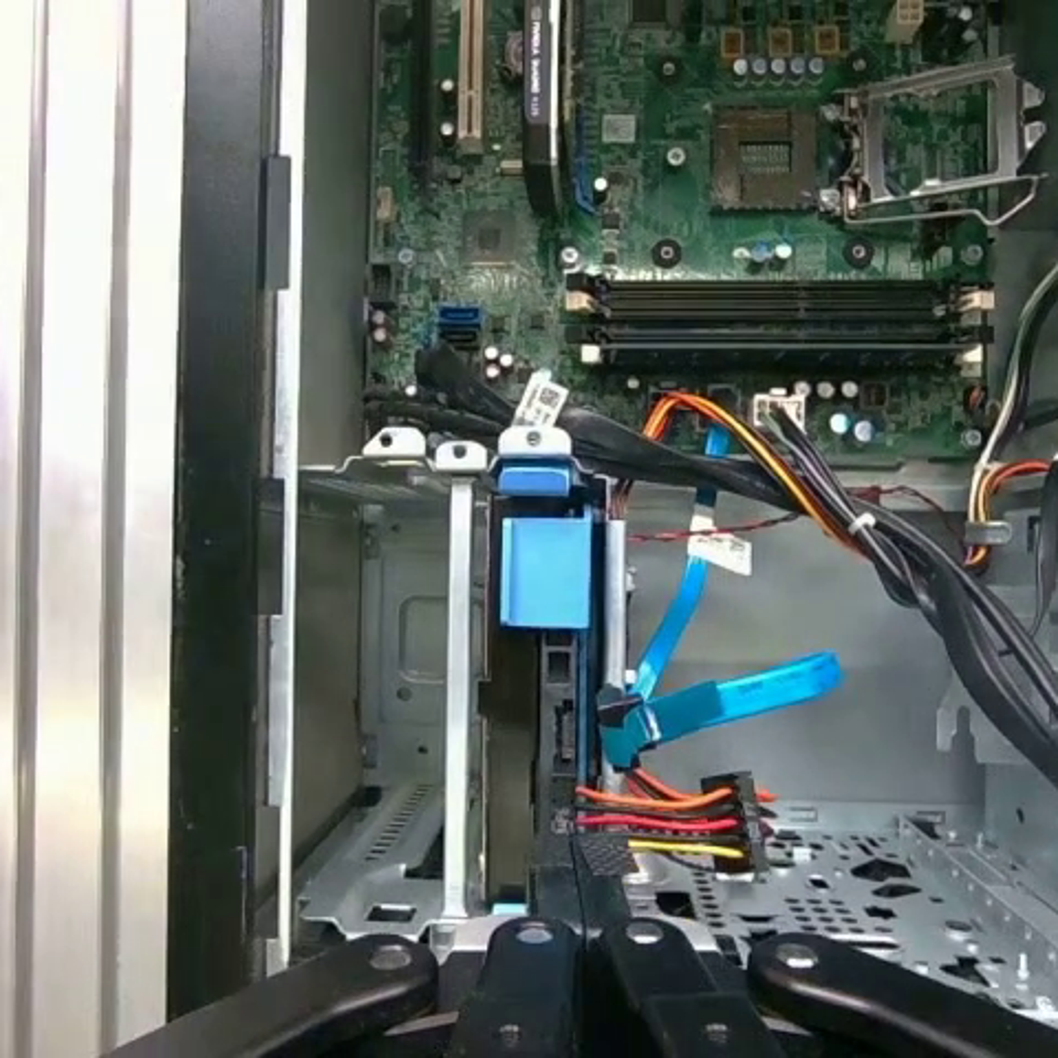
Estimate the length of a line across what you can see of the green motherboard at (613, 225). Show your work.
True size ≈ 24.1 cm
Opposite edges: (373, 219), (985, 236)
Apparent size = sqrt((985 - 373)^2 + (236 - 219)^2) = 612 px
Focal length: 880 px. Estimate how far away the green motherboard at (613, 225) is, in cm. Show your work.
Distance from the camera = focal length * true size / apparent size = 880 * 24.1 / 612 = 34.7 cm
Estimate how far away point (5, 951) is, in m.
0.384
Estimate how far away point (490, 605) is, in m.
0.215
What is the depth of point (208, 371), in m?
0.199
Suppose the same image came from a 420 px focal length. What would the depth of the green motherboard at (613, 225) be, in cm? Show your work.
Distance from the camera = focal length * true size / apparent size = 420 * 24.1 / 612 = 16.5 cm
